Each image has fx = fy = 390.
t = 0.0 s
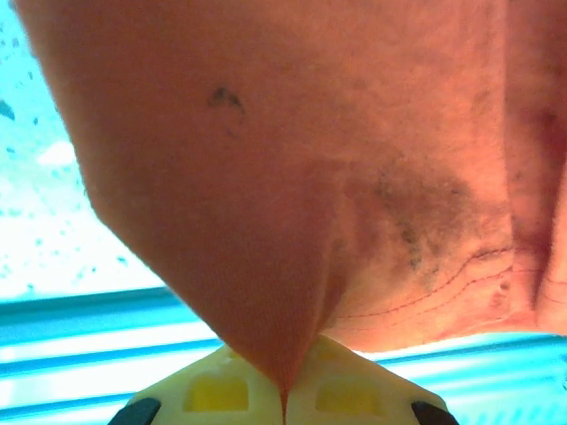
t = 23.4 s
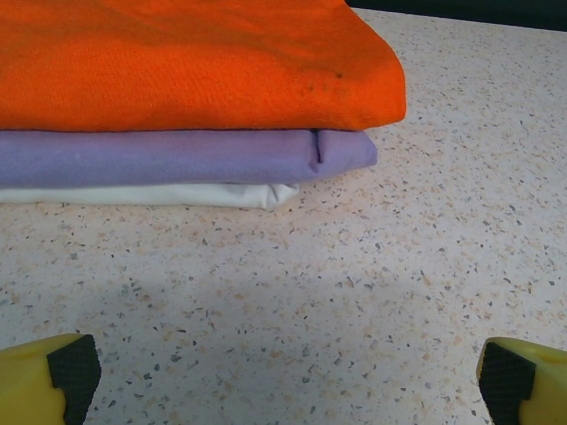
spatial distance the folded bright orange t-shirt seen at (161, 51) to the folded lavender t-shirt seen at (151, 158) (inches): 1.9
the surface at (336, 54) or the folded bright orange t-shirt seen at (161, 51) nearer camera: folded bright orange t-shirt seen at (161, 51)
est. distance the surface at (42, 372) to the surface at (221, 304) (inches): 4.0
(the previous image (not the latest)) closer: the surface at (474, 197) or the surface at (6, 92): surface at (6, 92)
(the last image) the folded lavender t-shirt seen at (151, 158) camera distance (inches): 7.0
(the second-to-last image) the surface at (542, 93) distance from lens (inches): 4.2
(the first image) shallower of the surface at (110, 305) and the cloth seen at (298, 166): cloth seen at (298, 166)
